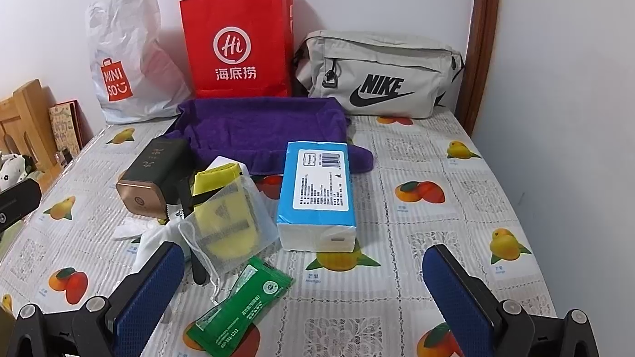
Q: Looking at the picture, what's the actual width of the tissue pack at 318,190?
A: 8.7cm
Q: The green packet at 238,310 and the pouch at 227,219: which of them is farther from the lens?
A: The pouch
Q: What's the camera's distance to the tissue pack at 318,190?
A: 34.0cm
